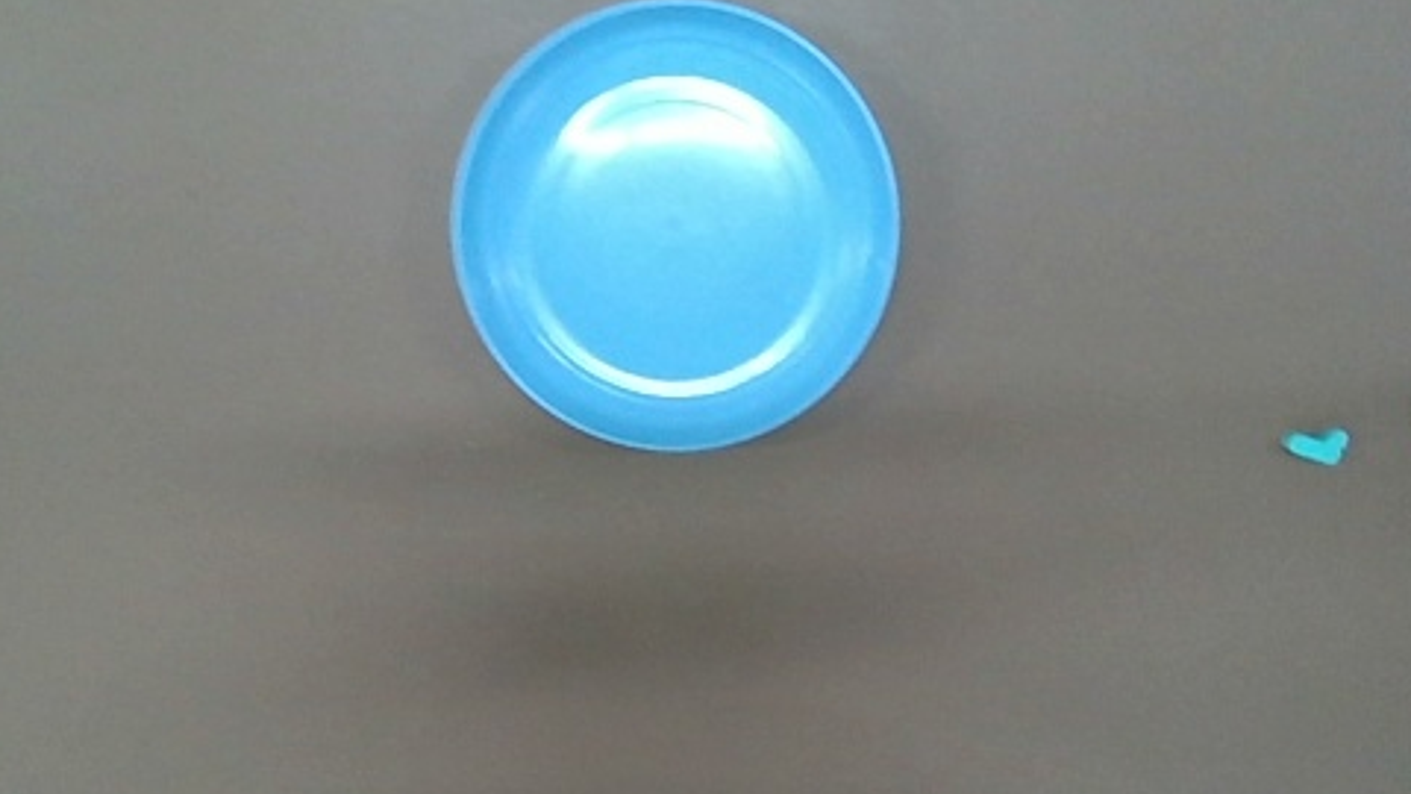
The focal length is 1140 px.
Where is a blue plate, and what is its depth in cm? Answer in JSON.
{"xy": [674, 224], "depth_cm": 52.1}
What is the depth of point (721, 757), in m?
0.588
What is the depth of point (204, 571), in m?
0.577
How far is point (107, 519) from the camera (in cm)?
57.3
